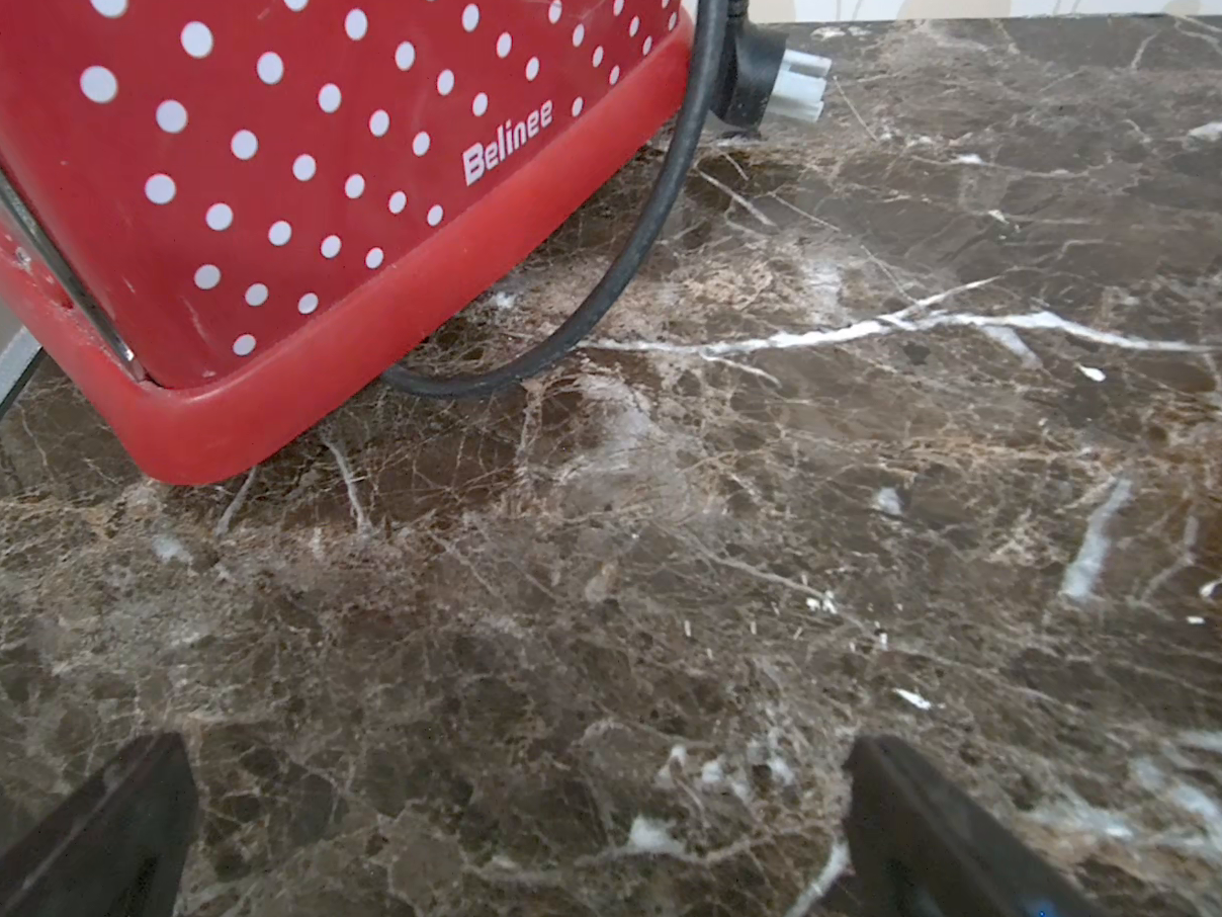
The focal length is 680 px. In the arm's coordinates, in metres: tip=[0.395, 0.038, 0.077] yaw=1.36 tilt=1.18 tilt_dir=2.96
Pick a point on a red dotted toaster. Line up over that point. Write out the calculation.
Red dotted toaster: at (289, 91)
Going straight down, the gripper lands at: (545, 853)
Offset right in the image ≈ -0.049 m
Offset up in the image ≈ 0.127 m
Image right, in the arm's axes = (cos(yaw), sin(yaw)) = (cos(1.36), sin(1.36)) = (0.209, 0.978)
Image up, in the arm's axes = (-sin(yaw), cos(yaw)) = (-0.978, 0.209)
Move = offset right × image right + offset up × image up = -0.049 × (0.209, 0.978) + 0.127 × (-0.978, 0.209) = (-0.134, -0.021) m
New position = tip + move = (0.395, 0.038) + (-0.134, -0.021) = (0.261, 0.017) m
Length of the move = √((-0.134)² + (-0.021)²) = 0.136 m
Lined up before moving (within 0.02 m)? 0.136 ≥ 0.02, so no
